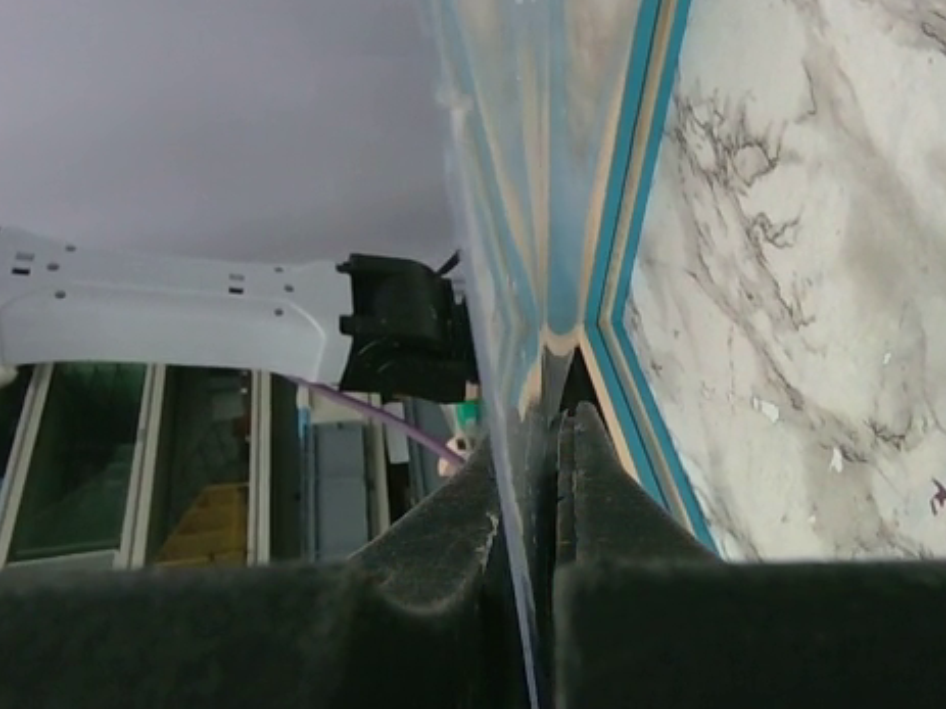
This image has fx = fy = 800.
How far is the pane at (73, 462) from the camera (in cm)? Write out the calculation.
Actual size ≈ 27.9 cm
Edges: (31, 455), (129, 473)
Size in the image = √((129 − 31)² + (473 − 455)²) = 100 px
Distance from the camera = focal length × actual size ÷ size in the image = 800 × 27.9 ÷ 100 = 223.2 cm
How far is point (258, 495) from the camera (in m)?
2.336
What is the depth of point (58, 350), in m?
0.435
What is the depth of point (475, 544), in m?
0.081
